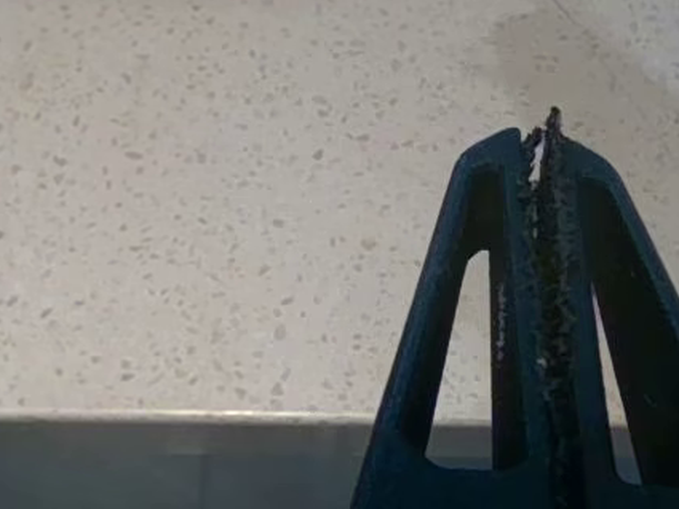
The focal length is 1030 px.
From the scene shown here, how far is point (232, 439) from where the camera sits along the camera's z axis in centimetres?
32.6

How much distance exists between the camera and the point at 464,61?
1.239 ft

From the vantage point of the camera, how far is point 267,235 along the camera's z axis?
346 millimetres

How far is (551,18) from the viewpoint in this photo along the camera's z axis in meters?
0.39

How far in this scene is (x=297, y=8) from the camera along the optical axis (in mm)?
390

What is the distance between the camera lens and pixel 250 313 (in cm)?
33.3

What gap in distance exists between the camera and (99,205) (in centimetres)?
35.2

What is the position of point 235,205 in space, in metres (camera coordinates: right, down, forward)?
(-0.034, -0.017, 0.352)

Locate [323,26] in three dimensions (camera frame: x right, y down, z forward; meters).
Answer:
(-0.005, -0.086, 0.385)

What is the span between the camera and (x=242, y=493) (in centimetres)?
117.5

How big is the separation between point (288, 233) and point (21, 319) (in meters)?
0.09

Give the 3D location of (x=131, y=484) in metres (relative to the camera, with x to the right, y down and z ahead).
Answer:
(-0.227, 0.255, 1.178)

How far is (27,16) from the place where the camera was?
0.39m

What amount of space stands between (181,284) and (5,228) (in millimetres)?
62
